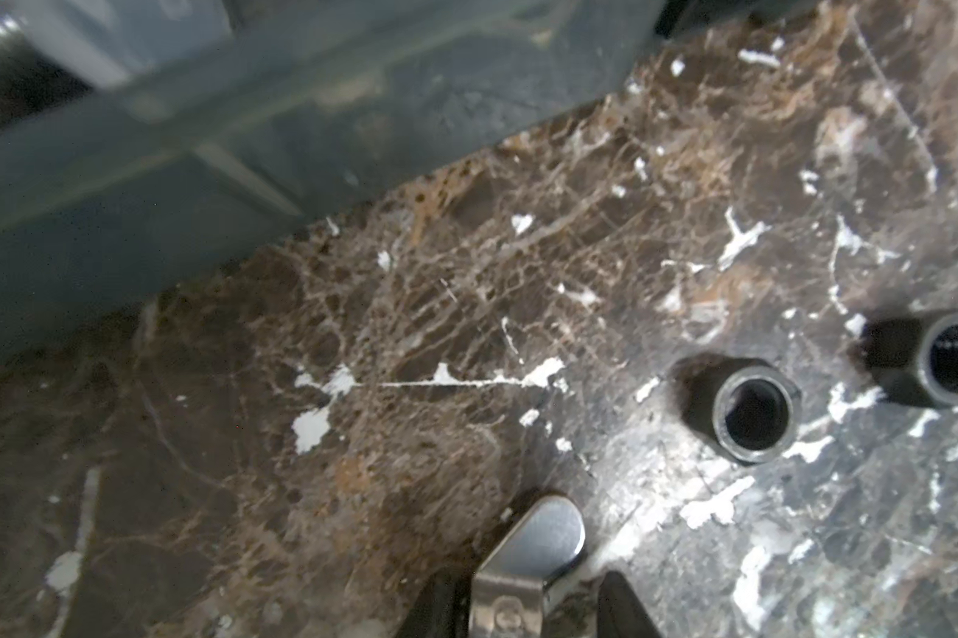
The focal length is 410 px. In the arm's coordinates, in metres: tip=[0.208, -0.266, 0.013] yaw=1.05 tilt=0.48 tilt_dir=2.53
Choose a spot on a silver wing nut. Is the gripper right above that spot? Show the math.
Silver wing nut: at (517, 606)
Going straight down, the gripper lands at: (523, 601)
Gap right in the picture: about -0.001 m
Gap up in the picture: about 0.002 m
Picture right, in the arm's axes = (cos(yaw), sin(yaw)) = (cos(1.05), sin(1.05)) = (0.498, 0.867)
Picture up, in the arm's axes = (-sin(yaw), cos(yaw)) = (-0.867, 0.498)
Move = gap right * picture right + gap up * picture up = -0.001 * (0.498, 0.867) + 0.002 * (-0.867, 0.498) = (-0.002, 0.000) m
Goal = tip + move = (0.208, -0.266) + (-0.002, 0.000) = (0.206, -0.266) m
Distance to move = sqrt((-0.002)^2 + 0.000^2) = 0.002 m
Lined up (within 0.02 m)? 0.002 < 0.02, so yes
